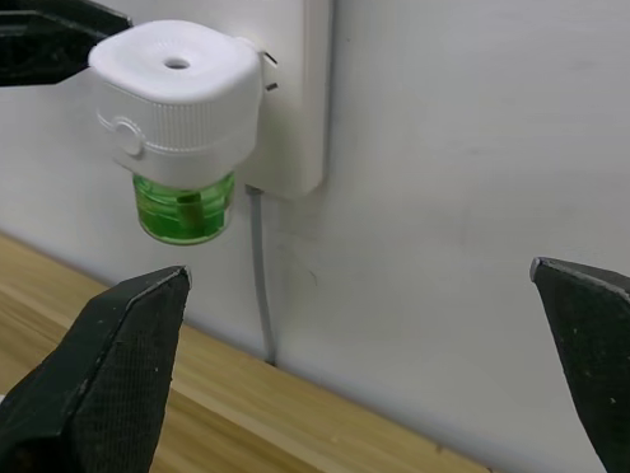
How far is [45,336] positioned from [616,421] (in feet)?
1.491

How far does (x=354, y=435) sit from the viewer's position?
1.147 ft

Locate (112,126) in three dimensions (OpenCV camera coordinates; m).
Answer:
(-0.064, -0.035, 0.158)

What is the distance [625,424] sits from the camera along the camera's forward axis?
73mm

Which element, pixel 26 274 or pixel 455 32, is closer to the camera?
pixel 455 32

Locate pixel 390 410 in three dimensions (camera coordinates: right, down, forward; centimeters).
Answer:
(5.5, 12.8, 36.4)

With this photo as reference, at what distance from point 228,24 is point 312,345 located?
0.245 metres

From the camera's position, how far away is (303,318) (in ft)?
1.180

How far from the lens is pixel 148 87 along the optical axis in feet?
0.487

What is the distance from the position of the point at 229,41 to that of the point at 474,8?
0.314 ft

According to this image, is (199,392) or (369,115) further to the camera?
(199,392)

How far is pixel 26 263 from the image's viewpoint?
19.78 inches

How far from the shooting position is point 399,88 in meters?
0.223

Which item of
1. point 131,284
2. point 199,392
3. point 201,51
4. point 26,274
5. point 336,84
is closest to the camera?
point 131,284

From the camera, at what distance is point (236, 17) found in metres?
0.198

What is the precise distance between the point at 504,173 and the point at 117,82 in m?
0.161

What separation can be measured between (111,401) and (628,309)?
0.246 feet

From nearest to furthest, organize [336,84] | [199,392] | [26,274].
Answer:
1. [336,84]
2. [199,392]
3. [26,274]

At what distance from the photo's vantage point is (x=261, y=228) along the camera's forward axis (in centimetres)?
32.0

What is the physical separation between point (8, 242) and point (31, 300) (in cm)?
10.8

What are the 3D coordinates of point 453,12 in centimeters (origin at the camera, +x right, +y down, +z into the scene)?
(5.5, -8.9, 19.4)

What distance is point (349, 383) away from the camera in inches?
14.78
